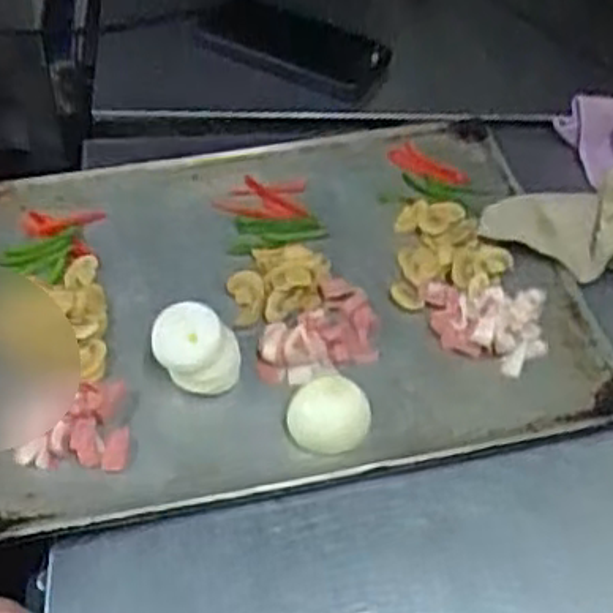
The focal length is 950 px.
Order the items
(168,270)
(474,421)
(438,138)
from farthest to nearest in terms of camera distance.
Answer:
1. (438,138)
2. (168,270)
3. (474,421)

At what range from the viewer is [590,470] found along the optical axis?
0.63 meters

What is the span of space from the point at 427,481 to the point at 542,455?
81 millimetres

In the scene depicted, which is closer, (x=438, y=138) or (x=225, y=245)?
(x=225, y=245)

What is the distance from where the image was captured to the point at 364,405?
636 millimetres

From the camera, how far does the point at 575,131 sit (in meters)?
0.89

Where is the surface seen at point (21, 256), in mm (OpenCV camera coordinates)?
(-223, -38, 749)

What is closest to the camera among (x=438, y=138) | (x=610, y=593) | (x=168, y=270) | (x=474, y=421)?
(x=610, y=593)

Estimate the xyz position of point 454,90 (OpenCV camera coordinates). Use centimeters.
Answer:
(16.6, -23.9, 113.6)

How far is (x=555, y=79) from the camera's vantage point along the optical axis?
46.00 inches

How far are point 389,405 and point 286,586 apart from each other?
6.12 inches

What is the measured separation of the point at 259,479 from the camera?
0.61 m

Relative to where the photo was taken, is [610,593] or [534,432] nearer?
[610,593]

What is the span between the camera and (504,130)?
0.89 metres

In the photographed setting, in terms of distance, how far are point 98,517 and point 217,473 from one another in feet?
0.27

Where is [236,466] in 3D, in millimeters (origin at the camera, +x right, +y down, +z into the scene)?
(-46, 106, 617)

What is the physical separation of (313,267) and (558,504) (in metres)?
0.26

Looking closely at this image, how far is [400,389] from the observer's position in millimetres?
674

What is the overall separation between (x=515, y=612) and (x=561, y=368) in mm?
196

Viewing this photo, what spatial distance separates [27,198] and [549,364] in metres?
0.43

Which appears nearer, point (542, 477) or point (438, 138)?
point (542, 477)

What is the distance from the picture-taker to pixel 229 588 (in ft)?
1.85

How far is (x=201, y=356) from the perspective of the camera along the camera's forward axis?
0.65 m
